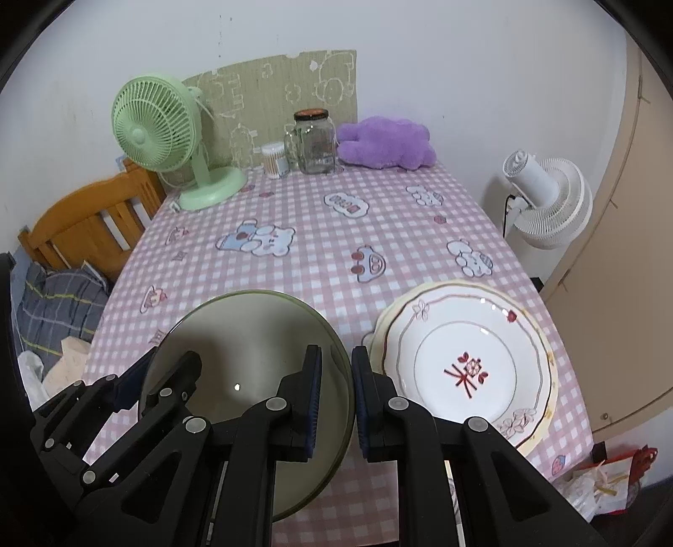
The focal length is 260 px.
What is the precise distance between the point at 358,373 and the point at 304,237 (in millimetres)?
321

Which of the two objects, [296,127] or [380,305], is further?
[296,127]

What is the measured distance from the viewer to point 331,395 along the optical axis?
4.15 inches

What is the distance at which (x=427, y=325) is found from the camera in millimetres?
243

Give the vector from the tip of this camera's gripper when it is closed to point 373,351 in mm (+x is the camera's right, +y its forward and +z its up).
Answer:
(34, 96, -19)

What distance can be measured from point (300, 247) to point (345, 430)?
315 millimetres

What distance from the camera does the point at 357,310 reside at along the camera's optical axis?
304mm

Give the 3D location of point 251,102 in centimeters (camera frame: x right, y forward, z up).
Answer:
(-19.3, 46.6, 43.0)

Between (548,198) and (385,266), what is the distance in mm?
546

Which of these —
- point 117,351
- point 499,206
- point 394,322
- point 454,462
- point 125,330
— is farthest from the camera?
point 499,206

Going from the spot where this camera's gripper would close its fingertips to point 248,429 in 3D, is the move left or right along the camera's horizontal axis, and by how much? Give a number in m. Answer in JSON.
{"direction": "left", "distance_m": 0.026}

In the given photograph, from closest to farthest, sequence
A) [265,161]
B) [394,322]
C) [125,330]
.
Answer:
[394,322] → [125,330] → [265,161]

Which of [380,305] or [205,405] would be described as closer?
[205,405]

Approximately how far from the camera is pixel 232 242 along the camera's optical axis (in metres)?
0.399

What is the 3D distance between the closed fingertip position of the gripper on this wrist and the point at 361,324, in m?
0.165

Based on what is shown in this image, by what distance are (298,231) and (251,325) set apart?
0.290m

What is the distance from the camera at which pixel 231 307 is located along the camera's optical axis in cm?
13.6

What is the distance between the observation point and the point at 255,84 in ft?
1.413

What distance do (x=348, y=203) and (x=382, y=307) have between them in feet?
0.733

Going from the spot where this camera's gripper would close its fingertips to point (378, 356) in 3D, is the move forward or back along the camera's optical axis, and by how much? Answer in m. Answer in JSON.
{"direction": "forward", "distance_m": 0.087}

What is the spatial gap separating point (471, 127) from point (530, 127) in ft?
0.762

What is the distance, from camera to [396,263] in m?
0.349

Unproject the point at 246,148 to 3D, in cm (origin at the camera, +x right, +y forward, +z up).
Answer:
(-22.0, 55.7, 35.1)

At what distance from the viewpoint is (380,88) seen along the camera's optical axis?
466 millimetres

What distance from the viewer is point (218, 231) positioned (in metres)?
0.422

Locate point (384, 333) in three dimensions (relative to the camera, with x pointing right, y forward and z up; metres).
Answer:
(0.046, 0.233, -0.042)
